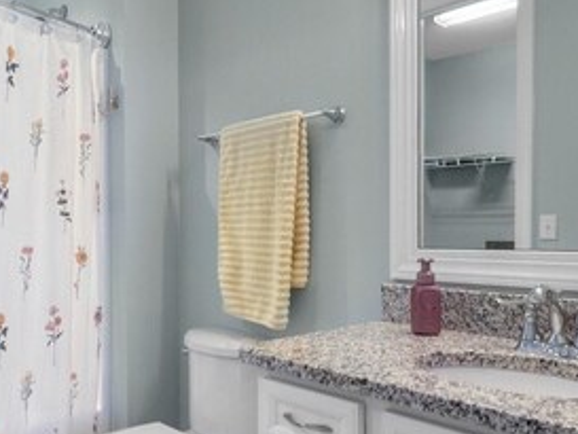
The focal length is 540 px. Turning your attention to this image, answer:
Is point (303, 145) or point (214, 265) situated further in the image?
point (214, 265)

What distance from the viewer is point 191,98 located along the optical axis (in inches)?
82.5

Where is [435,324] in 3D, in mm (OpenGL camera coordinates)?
(328, -247, -1275)

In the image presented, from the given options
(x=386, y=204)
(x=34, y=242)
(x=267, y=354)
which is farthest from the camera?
(x=34, y=242)

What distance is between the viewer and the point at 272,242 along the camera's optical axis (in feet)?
5.47

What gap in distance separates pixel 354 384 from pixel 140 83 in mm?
1512

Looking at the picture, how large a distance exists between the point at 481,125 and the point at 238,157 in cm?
77

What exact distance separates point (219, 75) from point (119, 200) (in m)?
0.60

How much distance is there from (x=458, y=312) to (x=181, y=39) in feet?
4.93

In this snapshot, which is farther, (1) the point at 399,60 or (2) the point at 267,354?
(1) the point at 399,60

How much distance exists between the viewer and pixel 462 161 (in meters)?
1.37

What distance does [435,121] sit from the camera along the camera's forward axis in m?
1.41

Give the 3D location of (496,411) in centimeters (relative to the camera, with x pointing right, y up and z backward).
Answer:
(28, -27, -76)

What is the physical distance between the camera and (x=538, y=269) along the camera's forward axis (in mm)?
1239

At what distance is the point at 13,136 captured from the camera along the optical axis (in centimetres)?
175

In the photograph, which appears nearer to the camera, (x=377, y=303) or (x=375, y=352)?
(x=375, y=352)

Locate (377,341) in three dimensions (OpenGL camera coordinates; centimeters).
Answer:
(19, -27, -121)

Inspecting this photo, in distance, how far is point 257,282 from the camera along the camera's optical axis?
1703 millimetres

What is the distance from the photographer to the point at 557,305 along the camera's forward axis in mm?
1144

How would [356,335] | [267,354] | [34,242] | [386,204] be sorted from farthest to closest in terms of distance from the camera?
[34,242] → [386,204] → [356,335] → [267,354]

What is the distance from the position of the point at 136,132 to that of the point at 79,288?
2.05ft

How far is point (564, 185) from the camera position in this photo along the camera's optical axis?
3.99ft

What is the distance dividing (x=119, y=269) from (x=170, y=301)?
245mm
